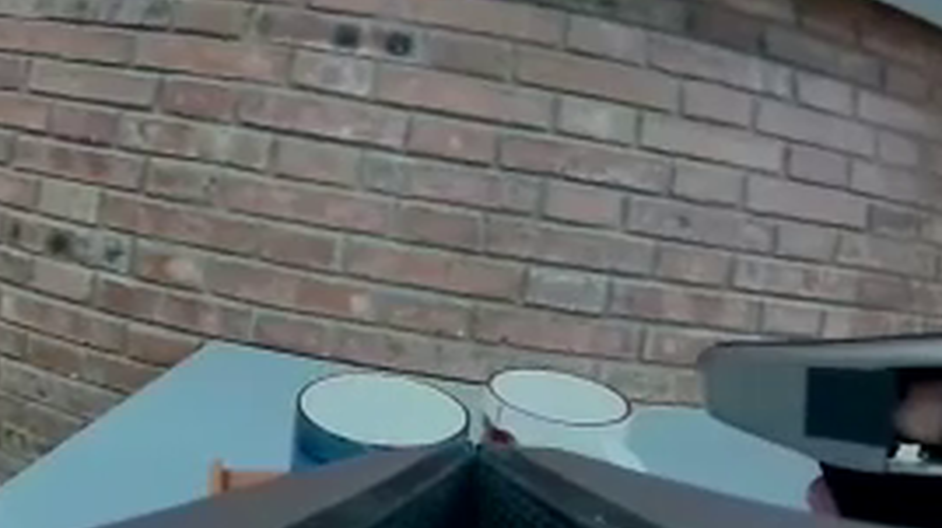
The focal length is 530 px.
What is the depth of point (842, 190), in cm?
71.5
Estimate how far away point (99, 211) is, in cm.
66.7
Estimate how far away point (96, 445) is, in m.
0.368
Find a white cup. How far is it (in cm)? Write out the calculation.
Location: (534, 407)
Opposite edges: (488, 398), (629, 427)
Size in the image = √((629 − 488)² + (427 − 398)²) = 144 px
Physical size ≈ 7.2 cm
Depth = focal length × physical size ÷ size in the image = 530 × 7.2 ÷ 144 = 26.5 cm
